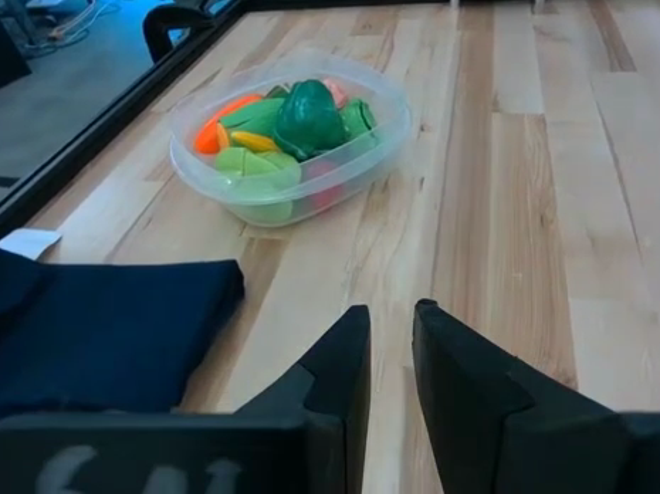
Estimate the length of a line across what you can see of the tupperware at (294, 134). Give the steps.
Real size ~ 17.9 cm
Opposite edges: (185, 182), (400, 89)
Size in pixels = sqrt((400 - 185)**2 + (182 - 89)**2) = 234 px
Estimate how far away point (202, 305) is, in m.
0.256
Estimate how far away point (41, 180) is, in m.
0.386
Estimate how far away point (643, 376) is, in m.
0.220
